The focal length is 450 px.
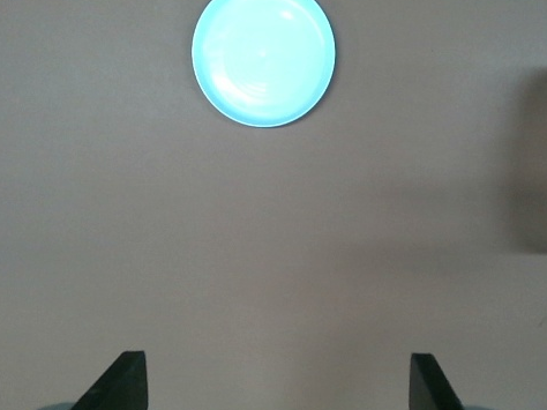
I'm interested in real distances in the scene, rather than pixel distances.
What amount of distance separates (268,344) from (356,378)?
0.468 ft

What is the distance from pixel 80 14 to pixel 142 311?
419 millimetres

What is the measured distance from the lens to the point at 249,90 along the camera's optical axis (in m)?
0.60

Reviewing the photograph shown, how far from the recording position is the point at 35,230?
666 millimetres

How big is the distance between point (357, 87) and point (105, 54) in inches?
13.38

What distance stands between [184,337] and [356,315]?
0.26m

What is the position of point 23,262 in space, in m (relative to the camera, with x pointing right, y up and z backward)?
(-0.364, -0.084, -0.676)

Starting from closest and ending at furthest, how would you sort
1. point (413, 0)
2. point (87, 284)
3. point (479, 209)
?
point (413, 0) < point (479, 209) < point (87, 284)

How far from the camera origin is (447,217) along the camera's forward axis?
2.012ft

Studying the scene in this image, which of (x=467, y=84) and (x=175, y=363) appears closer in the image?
(x=467, y=84)

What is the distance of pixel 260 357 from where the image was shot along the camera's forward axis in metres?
0.67

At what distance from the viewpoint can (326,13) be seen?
582 mm

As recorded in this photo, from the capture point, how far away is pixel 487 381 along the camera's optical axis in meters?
0.65

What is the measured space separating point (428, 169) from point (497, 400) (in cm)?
37.4

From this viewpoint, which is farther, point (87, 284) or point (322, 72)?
point (87, 284)

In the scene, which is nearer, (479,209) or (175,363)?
(479,209)

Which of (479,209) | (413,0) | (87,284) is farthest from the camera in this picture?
(87,284)

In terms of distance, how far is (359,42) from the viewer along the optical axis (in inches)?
23.02

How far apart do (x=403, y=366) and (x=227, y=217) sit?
1.125 feet

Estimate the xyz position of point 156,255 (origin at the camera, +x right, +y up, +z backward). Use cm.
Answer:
(-16.8, -7.3, -65.7)

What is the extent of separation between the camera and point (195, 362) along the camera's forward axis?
2.235 feet

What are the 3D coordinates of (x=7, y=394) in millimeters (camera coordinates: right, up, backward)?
(-411, -293, -716)

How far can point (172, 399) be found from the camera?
27.36 inches
